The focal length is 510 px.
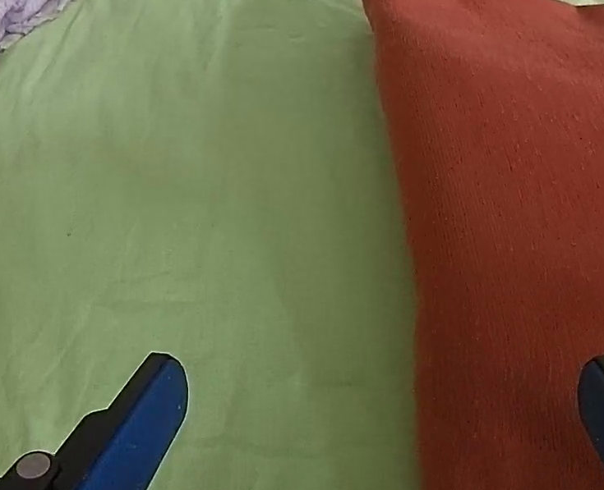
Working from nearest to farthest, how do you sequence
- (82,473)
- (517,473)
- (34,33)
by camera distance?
(82,473), (517,473), (34,33)

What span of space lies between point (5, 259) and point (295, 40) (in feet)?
0.80

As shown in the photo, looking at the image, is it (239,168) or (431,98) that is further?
(239,168)

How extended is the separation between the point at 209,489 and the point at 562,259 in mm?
157

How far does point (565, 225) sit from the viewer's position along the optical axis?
0.545 feet

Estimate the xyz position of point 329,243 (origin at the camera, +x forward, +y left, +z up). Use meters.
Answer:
(0.234, -0.012, 0.001)

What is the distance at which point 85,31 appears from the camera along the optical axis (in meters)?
0.43

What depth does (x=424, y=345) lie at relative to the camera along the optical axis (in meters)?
0.16

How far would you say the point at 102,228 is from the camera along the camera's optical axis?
0.27 metres

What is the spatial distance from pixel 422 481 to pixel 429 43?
0.21 m

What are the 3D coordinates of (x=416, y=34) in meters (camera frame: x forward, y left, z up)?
(0.254, -0.059, 0.114)

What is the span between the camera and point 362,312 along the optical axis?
0.21 meters

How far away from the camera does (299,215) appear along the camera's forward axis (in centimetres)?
24.8

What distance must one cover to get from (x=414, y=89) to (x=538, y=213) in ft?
0.28

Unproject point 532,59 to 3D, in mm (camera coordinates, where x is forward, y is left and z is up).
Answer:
(230, -116, 96)

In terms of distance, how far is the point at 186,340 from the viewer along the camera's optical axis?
0.721 feet

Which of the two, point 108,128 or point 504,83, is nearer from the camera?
point 504,83

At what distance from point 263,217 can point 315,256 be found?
0.122 ft

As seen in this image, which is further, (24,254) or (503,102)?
(24,254)

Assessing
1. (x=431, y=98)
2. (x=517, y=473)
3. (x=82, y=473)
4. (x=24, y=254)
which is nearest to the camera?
(x=82, y=473)

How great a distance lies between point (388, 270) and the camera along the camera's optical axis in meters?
0.22

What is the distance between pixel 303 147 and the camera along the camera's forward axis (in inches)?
10.86

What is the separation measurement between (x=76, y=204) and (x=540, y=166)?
0.25 metres
